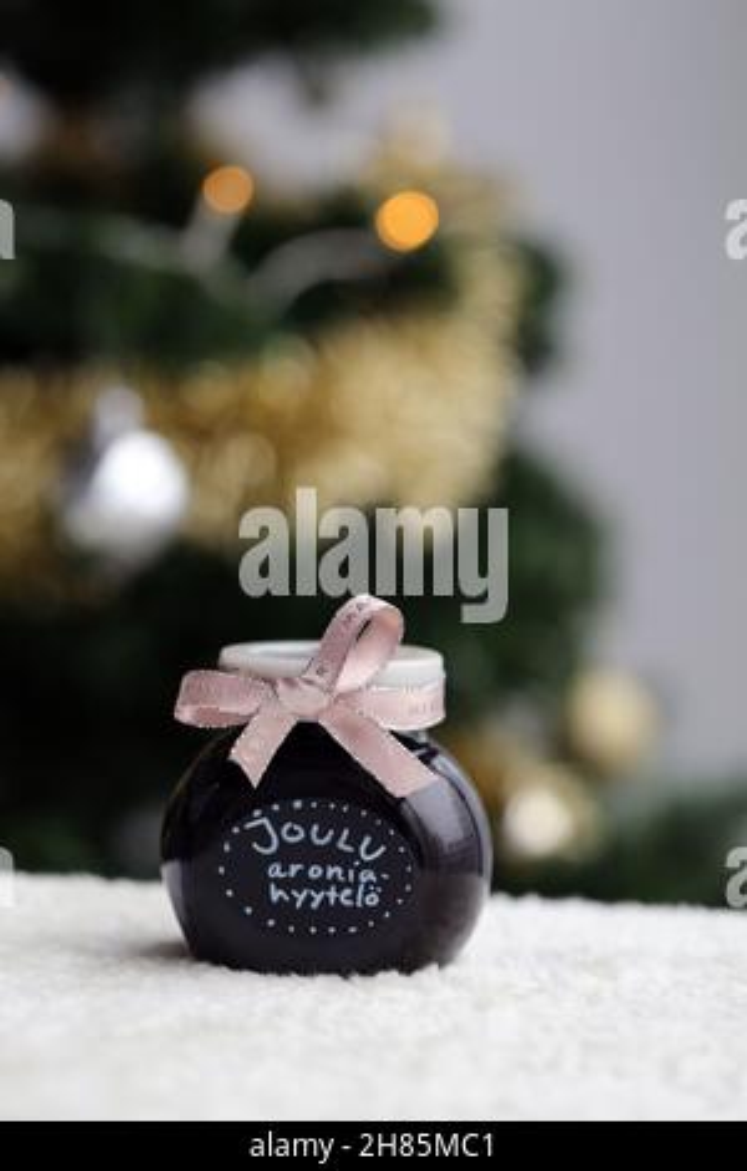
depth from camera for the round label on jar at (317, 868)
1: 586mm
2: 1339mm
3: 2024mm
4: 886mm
1
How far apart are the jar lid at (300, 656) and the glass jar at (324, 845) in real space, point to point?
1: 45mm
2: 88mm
1
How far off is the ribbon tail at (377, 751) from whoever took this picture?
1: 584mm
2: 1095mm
1
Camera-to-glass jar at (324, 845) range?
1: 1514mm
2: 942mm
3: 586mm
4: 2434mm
3
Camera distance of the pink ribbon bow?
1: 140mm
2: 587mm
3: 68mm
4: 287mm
2
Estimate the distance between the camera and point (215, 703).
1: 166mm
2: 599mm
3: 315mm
2
